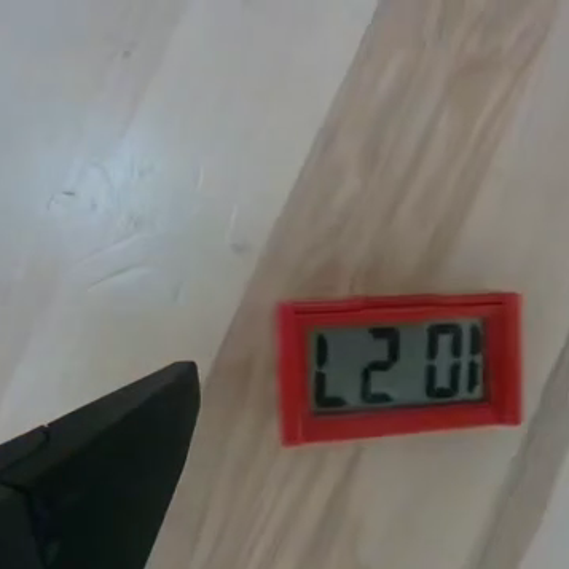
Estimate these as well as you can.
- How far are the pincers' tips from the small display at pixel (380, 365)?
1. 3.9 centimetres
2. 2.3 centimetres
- 2
